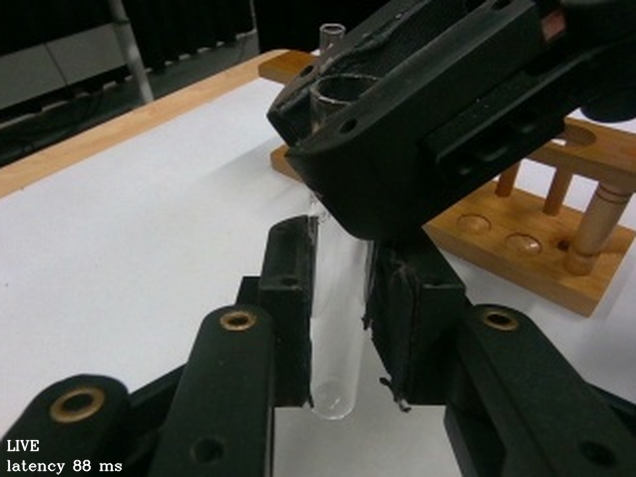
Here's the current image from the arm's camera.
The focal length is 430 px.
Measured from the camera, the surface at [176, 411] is 53 mm away.
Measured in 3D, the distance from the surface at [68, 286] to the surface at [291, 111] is 243 mm.
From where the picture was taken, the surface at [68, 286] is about 265 mm away.
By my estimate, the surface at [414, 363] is 80 mm from the camera.
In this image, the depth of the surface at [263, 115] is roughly 421 mm.
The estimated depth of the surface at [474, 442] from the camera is 69 mm.
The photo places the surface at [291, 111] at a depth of 84 mm.
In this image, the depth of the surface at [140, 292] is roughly 259 mm.
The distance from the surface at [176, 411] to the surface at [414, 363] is 45 mm.
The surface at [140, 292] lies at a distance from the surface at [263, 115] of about 230 mm.
